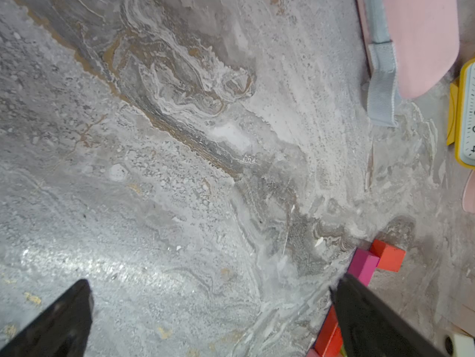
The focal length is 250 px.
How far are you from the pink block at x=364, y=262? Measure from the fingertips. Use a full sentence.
The gap between the jaw tips and the pink block at x=364, y=262 is about 27.0 cm.
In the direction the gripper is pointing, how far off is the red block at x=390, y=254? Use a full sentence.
Depth-wise, along the approach, the red block at x=390, y=254 lies in front of the fingers by 15.7 cm.
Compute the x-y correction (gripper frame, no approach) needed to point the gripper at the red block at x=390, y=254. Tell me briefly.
Go 21.6 cm to the right and 16.7 cm down.
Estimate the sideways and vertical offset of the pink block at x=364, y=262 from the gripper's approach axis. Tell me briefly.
You'd move 17.2 cm to the right and 15.6 cm down.
